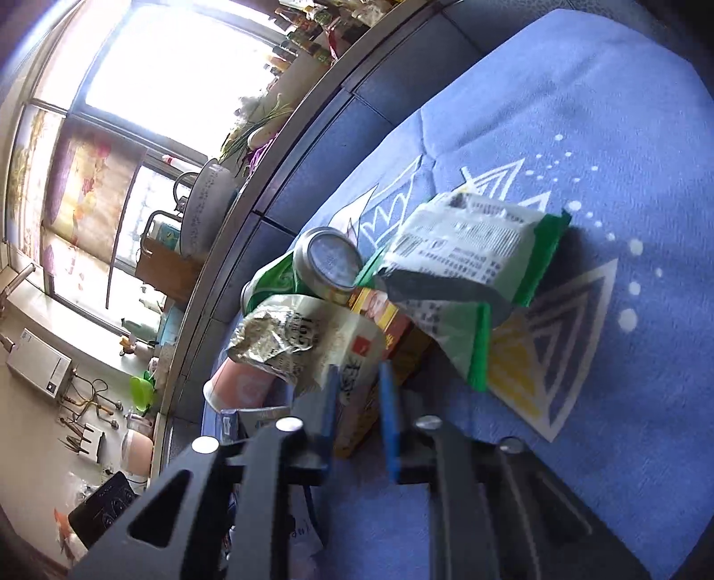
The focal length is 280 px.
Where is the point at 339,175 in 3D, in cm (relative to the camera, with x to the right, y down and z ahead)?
(-5.0, -32.3, 62.5)

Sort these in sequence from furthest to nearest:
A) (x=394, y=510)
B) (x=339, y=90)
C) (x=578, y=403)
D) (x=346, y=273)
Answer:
(x=339, y=90) > (x=346, y=273) > (x=394, y=510) > (x=578, y=403)

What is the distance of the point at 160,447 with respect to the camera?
95.1 cm

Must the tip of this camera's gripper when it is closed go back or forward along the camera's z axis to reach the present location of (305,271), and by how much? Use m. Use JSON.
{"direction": "forward", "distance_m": 0.048}

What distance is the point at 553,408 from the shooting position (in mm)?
79

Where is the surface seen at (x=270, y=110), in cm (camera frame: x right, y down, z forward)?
(-35.2, -76.7, 83.9)

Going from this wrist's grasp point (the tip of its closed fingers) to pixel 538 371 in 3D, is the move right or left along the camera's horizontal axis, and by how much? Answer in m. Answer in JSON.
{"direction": "right", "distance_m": 0.068}

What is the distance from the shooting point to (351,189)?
0.975 ft

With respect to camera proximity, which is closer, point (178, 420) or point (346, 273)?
point (346, 273)

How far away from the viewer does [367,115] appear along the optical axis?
0.55 meters

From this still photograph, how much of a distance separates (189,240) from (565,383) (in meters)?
0.89

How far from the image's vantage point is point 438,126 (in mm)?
191

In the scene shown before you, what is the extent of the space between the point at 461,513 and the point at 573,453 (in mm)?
59

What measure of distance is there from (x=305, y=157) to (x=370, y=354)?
607 millimetres

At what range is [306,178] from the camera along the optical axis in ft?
2.01

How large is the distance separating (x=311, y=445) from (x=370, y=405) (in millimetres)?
67

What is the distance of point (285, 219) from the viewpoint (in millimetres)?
663

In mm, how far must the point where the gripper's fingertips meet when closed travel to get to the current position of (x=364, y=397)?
9

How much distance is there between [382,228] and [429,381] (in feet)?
0.40

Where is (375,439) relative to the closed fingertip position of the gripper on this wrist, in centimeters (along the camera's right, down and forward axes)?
(0.8, 4.2, 1.8)

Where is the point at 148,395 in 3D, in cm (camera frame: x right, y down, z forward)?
(-124.7, 52.5, 120.0)

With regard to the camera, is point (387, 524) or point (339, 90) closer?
point (387, 524)

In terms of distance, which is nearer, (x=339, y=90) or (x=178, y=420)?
(x=339, y=90)

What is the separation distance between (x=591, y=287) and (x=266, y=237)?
712 mm

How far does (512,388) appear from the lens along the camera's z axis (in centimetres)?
9.6

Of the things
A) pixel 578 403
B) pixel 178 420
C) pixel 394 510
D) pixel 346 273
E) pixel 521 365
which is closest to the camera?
pixel 578 403

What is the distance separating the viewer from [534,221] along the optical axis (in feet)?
0.26
